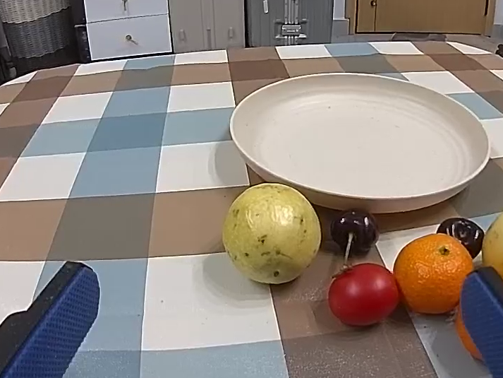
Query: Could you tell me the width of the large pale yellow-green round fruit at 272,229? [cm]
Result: roughly 4.7 centimeters
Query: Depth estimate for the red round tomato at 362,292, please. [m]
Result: roughly 0.184 meters
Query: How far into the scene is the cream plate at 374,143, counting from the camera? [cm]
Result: roughly 34.2 centimeters
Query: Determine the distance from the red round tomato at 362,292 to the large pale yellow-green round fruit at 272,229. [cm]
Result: roughly 5.0 centimeters
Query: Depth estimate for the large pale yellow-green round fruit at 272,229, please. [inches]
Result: roughly 7.8 inches
